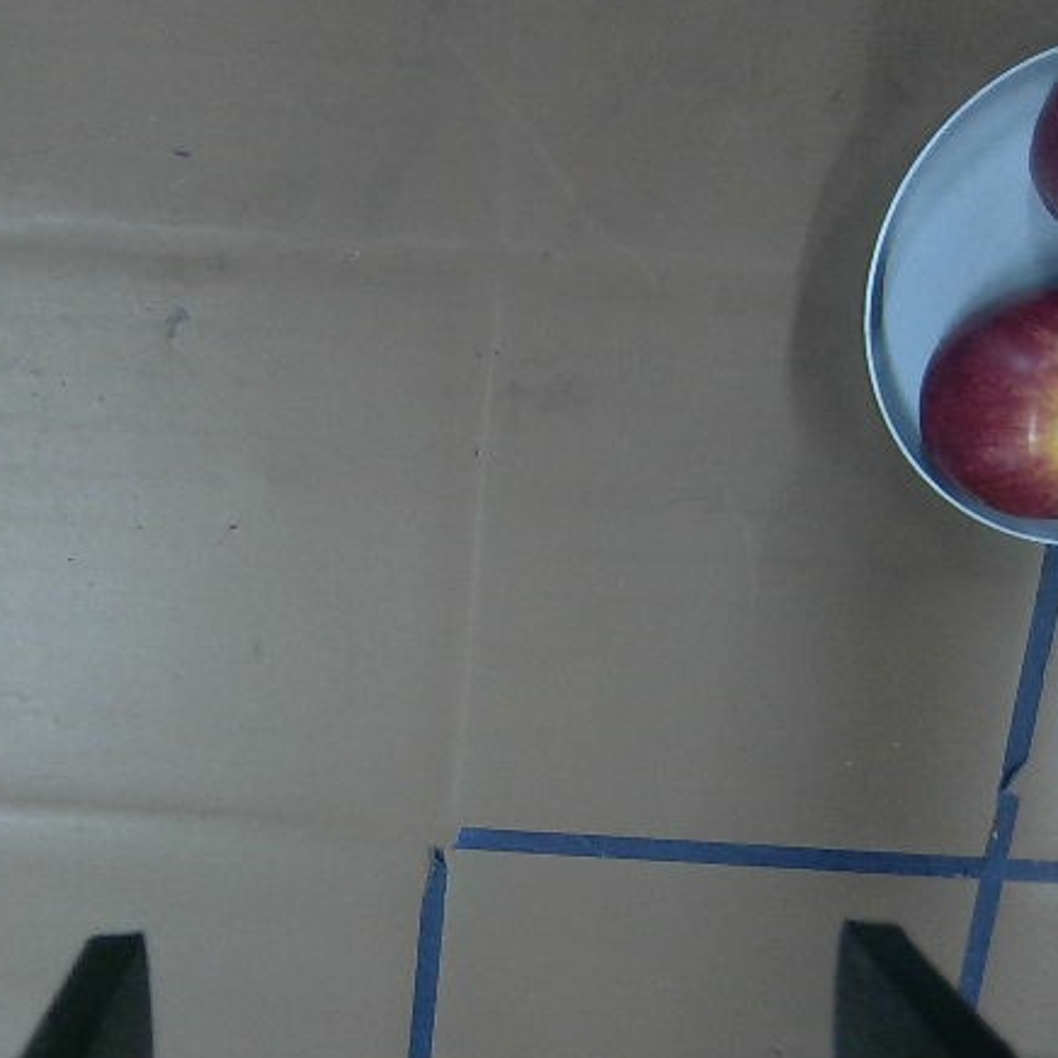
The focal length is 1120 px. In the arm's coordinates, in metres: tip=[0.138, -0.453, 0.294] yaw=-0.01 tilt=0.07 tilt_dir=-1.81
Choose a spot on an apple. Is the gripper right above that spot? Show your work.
Apple: pixel (1047, 396)
Spot straight below the gripper: (447, 575)
Offset right in the image ≈ 0.194 m
Offset up in the image ≈ 0.072 m
Image right, in the arm's axes = (cos(yaw), sin(yaw)) = (cos(-0.01), sin(-0.01)) = (1.000, -0.010)
Image up, in the arm's axes = (-sin(yaw), cos(yaw)) = (0.010, 1.000)
Move = offset right · image right + offset up · image up = 0.194 · (1.000, -0.010) + 0.072 · (0.010, 1.000) = (0.195, 0.070) m
Goal = tip + move = (0.138, -0.453) + (0.195, 0.070) = (0.333, -0.383) m
Length of the move = √(0.195² + 0.070²) = 0.207 m
Lined up (within 0.02 m)? 0.207 ≥ 0.02, so no
